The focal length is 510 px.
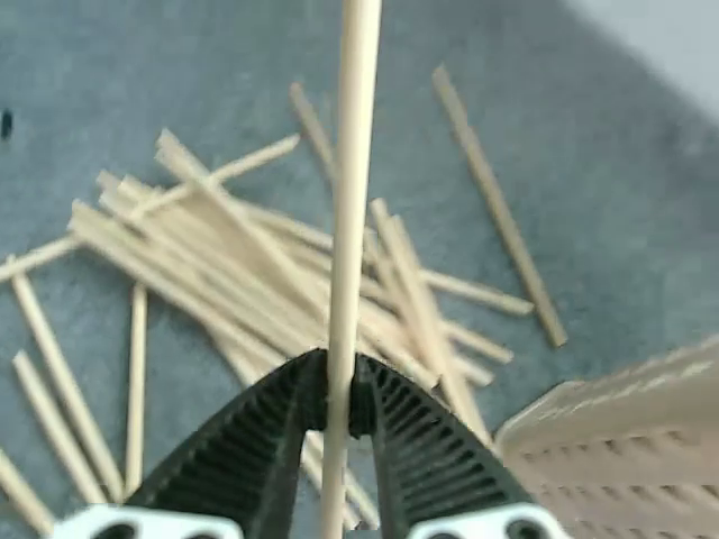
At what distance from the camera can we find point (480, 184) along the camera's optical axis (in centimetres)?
32.8

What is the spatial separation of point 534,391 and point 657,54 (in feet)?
0.957

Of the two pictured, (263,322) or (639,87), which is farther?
(639,87)

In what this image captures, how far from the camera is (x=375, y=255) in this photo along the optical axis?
0.288 meters

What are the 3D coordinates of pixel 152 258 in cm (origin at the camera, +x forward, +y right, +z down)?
(25.7, -10.1, -0.2)

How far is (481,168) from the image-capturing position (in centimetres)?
33.3

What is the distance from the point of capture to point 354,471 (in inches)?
9.62

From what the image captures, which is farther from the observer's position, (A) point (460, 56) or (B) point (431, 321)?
(A) point (460, 56)

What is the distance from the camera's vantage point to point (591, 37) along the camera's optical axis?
40.4 cm

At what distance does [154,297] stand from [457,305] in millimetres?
164

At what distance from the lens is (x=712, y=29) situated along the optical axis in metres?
0.360

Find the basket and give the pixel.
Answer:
(629, 449)

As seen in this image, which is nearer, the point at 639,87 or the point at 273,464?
the point at 273,464

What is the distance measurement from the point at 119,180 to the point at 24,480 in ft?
0.516

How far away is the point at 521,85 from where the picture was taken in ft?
1.221

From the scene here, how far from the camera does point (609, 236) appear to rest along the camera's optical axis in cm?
32.9

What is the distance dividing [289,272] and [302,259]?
0.045 ft

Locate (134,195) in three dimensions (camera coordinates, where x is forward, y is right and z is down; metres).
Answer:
(0.276, -0.118, -0.036)
